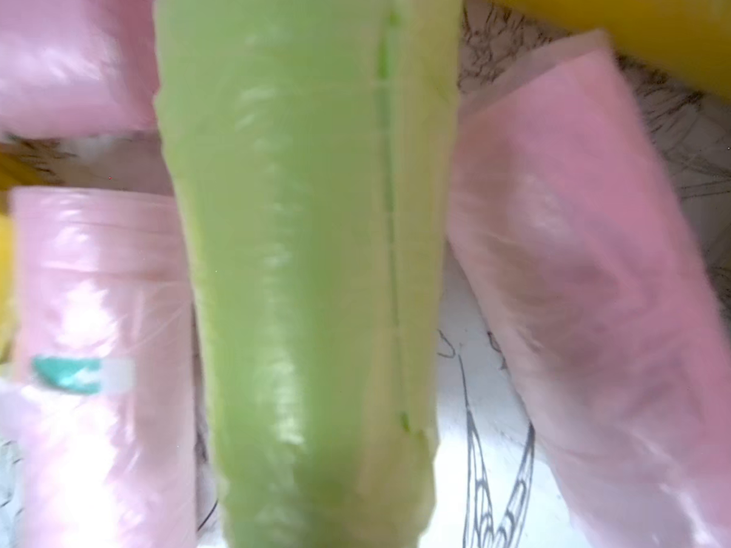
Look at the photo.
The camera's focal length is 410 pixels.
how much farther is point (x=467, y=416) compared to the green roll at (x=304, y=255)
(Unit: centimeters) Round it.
10 cm
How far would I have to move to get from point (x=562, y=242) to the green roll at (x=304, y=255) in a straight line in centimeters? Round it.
7 cm
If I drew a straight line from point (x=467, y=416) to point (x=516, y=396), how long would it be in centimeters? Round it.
2 cm
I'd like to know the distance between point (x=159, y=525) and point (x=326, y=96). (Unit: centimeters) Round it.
13 cm
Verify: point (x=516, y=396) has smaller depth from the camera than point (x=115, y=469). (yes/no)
no
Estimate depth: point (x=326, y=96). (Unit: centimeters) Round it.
6 cm
